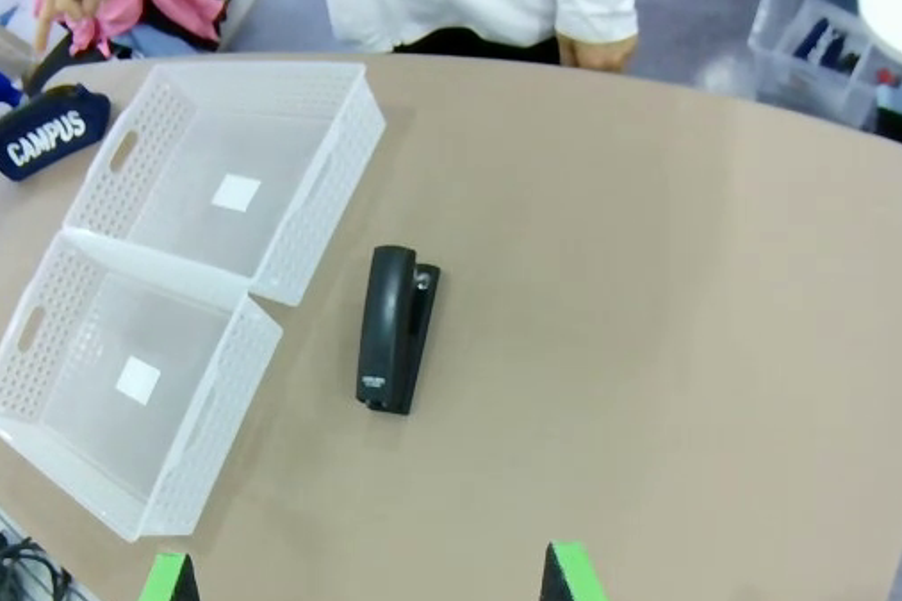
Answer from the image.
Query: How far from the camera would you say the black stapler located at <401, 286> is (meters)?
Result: Approx. 0.448 m.
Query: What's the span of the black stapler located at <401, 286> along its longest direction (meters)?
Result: Approx. 0.116 m.
